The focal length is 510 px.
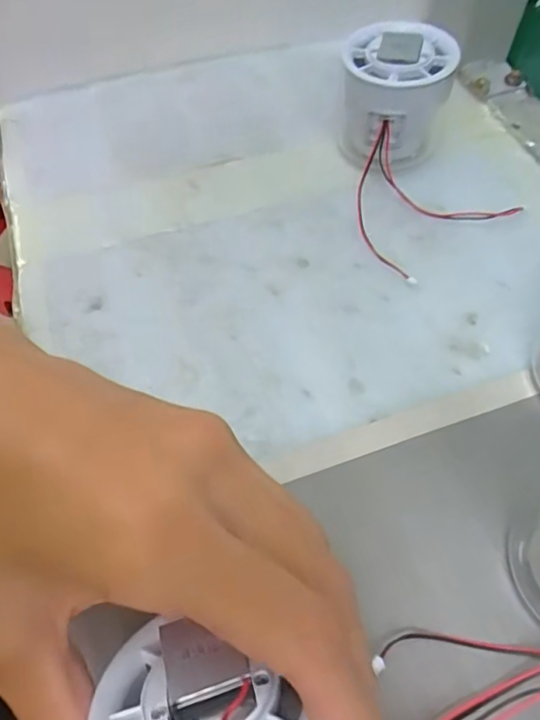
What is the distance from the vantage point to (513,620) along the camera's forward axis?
0.18m

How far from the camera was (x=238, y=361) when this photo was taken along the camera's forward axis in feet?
0.76

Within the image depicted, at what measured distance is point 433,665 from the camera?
17.1 cm

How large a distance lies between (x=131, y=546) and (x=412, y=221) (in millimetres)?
227

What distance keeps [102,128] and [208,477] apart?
298 mm

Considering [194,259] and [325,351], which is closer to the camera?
[325,351]

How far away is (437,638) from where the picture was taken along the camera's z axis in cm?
17.5

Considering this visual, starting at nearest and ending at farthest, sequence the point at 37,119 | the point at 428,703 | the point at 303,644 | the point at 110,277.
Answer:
1. the point at 303,644
2. the point at 428,703
3. the point at 110,277
4. the point at 37,119

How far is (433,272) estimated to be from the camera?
251 millimetres

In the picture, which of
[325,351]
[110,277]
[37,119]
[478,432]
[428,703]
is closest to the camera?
[428,703]

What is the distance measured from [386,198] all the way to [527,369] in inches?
4.59

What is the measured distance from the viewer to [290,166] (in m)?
0.29

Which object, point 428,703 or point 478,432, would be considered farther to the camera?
point 478,432

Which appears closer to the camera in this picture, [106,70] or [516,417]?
[516,417]

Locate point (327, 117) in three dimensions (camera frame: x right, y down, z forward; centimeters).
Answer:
(3.7, -15.4, 32.1)

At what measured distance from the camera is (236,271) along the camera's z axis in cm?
25.6

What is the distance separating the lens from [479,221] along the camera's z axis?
0.26 m

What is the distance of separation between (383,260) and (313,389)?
0.264ft

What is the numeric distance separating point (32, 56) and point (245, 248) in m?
0.18

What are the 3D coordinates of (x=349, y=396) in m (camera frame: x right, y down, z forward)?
(0.035, 0.016, 0.222)

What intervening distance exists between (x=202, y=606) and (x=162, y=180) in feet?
0.84

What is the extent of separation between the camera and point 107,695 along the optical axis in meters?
0.13

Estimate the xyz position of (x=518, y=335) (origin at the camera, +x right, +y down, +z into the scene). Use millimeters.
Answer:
(114, -11, 233)
